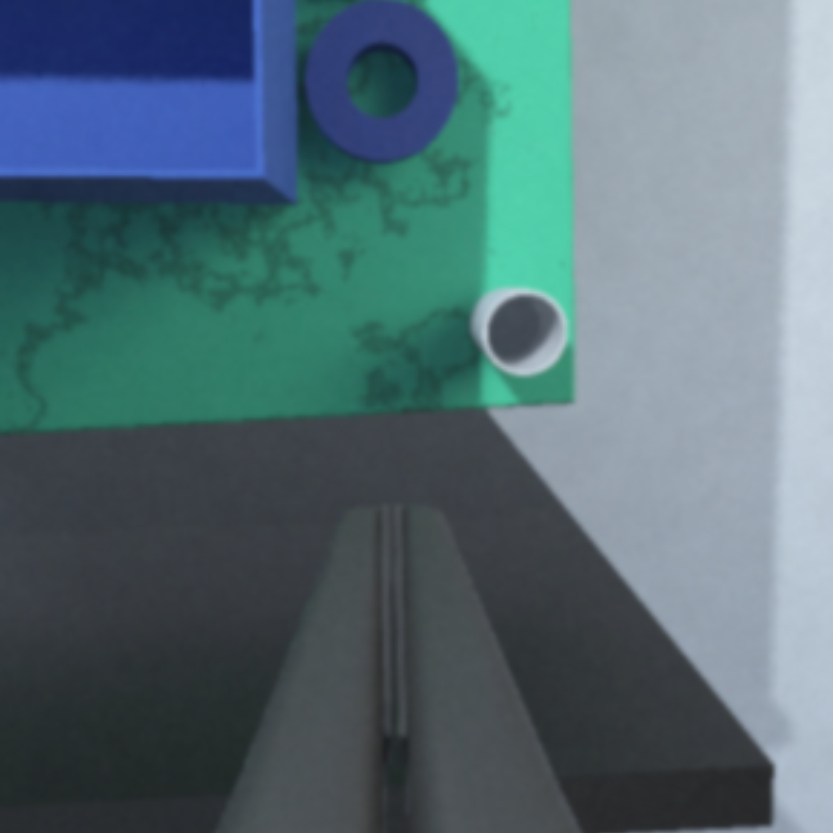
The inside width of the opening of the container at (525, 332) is 3.3 centimetres.
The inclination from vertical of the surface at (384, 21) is 90°.
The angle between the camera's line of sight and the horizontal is 80°.
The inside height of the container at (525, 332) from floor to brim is 5.2 centimetres.
